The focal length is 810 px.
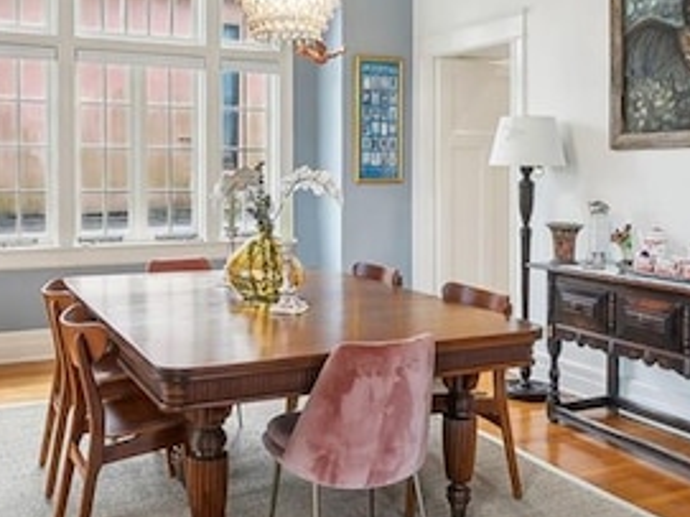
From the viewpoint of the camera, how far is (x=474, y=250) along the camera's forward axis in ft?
20.4

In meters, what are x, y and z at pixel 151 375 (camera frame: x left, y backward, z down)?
(0.58, -2.46, 0.34)

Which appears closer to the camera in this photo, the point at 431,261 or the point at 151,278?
the point at 151,278

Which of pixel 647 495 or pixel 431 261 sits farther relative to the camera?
pixel 431 261

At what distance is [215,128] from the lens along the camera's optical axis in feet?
19.6

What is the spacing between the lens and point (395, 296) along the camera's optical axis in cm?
347

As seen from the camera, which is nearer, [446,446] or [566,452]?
[446,446]

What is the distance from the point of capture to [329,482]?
248cm

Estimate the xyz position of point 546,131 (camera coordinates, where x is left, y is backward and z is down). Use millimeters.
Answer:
(-1122, -4519, -721)

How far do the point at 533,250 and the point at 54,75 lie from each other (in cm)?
342

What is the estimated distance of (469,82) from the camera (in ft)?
19.8

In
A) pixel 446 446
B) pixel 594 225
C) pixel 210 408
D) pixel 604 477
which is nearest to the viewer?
pixel 210 408

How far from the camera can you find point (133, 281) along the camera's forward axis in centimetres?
387

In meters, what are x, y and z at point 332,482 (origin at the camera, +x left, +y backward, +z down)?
(0.04, -2.48, 0.65)

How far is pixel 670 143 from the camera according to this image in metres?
4.05

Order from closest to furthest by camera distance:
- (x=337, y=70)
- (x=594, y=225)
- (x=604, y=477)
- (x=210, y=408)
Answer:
(x=210, y=408), (x=604, y=477), (x=594, y=225), (x=337, y=70)

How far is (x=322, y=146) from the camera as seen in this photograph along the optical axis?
250 inches

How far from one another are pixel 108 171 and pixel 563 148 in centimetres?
314

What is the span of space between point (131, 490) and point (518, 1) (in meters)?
3.61

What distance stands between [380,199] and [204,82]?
1.60m

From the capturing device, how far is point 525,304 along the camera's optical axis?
4.85 meters

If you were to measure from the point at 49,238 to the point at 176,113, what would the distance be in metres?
1.27

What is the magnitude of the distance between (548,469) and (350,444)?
1500mm
